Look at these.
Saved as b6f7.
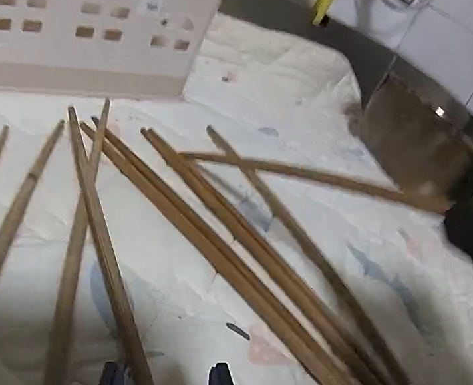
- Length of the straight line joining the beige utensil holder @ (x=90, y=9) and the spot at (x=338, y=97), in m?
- 0.40 meters
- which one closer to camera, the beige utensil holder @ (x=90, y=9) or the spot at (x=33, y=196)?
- The spot at (x=33, y=196)
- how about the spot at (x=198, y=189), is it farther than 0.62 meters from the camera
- Nope
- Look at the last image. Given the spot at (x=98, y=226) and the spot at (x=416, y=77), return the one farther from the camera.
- The spot at (x=416, y=77)
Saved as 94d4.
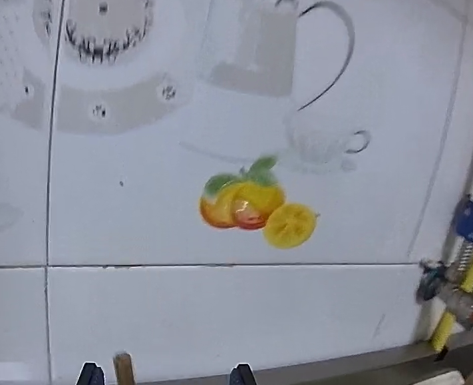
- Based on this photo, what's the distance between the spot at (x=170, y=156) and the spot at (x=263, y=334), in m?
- 0.18 meters
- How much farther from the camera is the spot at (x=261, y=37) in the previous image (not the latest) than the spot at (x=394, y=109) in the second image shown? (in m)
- 0.17 meters
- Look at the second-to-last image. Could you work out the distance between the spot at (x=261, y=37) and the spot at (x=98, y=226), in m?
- 0.38 meters
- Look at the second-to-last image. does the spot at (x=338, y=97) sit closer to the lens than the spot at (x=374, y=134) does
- Nope
